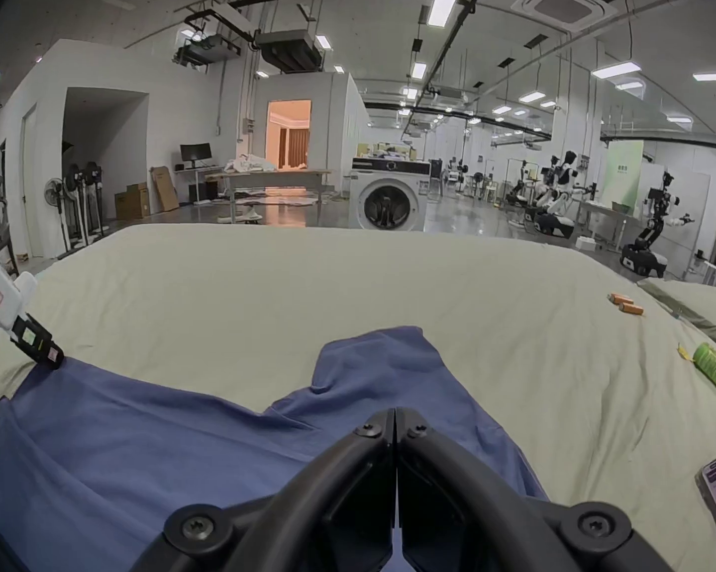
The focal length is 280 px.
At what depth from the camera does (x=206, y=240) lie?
81.2cm

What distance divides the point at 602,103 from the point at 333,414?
8.38 m

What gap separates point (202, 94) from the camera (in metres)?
4.88

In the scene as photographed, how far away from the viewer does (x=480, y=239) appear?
917 millimetres

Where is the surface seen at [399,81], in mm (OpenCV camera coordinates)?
(1030, -6245, 7094)

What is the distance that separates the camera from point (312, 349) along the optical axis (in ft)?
1.19

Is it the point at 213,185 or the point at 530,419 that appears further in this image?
the point at 213,185

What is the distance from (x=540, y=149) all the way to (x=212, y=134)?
8.71m

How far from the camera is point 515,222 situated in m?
4.83

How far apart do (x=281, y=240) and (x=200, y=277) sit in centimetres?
31.3

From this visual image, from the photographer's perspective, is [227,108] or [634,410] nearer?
[634,410]

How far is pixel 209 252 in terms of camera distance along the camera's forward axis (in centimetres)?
71.0

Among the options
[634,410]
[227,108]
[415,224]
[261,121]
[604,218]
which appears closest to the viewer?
[634,410]

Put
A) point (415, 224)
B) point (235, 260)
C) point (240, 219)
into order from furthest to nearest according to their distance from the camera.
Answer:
point (240, 219), point (415, 224), point (235, 260)

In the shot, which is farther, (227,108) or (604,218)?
(227,108)

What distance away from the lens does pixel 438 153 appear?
284.05 inches

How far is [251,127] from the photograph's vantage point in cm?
604.3

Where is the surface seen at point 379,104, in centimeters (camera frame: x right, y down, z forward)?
(43.8, -519.5, 703.5)

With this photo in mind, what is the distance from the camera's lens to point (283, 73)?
5.63 meters

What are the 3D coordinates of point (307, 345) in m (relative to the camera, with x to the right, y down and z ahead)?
(-0.068, 0.078, 0.372)

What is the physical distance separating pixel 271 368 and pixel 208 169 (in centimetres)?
633.1

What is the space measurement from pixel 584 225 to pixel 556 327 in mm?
6696

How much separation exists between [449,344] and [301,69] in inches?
291.02
